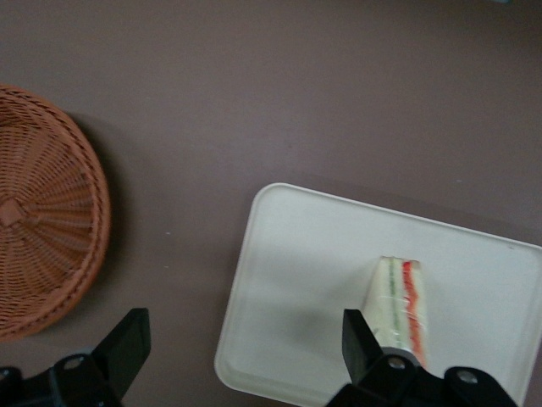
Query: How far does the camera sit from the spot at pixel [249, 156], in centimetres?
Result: around 40.8 centimetres
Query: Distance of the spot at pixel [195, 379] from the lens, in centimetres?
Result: around 42.0 centimetres
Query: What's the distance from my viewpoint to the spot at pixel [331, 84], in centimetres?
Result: around 40.2 centimetres
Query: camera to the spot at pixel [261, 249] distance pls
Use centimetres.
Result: around 40.9 centimetres
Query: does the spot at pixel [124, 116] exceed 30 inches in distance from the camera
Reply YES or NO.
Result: NO
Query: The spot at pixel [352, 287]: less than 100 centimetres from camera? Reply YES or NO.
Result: YES
